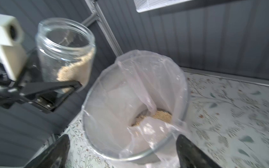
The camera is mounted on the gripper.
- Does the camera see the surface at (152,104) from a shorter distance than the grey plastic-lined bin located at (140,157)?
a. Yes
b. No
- b
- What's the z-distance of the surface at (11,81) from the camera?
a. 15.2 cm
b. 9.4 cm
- a
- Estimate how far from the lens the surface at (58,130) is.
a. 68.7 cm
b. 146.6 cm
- a
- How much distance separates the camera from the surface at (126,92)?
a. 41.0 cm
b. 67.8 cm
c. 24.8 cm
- a
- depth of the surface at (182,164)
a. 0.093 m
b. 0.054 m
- a
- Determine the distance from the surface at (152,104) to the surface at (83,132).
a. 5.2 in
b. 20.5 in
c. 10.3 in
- c
